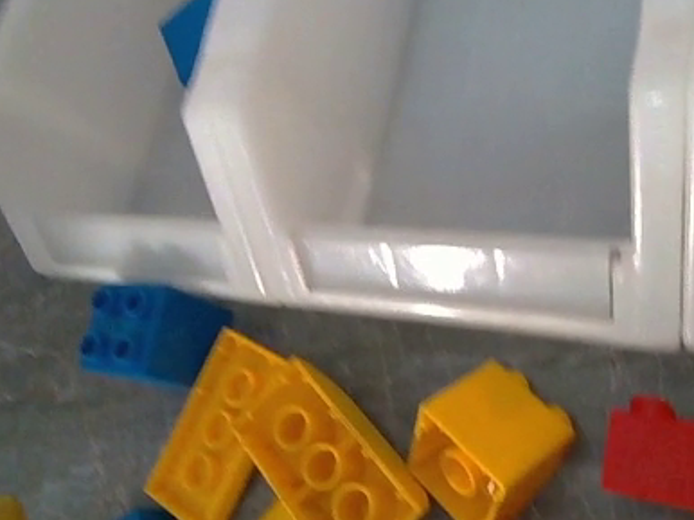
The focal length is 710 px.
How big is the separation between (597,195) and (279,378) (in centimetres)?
11.5

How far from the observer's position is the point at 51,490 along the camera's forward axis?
0.29 m

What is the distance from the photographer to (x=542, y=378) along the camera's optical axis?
8.15 inches

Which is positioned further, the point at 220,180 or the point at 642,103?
the point at 220,180

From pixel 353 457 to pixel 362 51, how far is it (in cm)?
13.4

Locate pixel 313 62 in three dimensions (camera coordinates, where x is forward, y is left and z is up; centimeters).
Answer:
(21.8, 1.0, 6.1)

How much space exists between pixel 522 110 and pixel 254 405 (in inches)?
5.19

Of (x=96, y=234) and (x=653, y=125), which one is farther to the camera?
(x=96, y=234)

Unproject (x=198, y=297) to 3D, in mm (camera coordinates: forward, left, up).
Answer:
(255, 53, -14)

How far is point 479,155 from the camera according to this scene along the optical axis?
23.8 centimetres

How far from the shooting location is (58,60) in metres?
0.28

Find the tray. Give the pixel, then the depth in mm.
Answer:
(337, 265), 210 mm

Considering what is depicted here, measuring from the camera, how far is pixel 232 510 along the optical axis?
243 millimetres

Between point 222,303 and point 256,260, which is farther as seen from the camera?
point 222,303

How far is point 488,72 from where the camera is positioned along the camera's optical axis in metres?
0.25

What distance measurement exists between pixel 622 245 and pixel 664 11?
52mm

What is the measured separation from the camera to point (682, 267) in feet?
0.50

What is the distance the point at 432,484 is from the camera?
203 millimetres
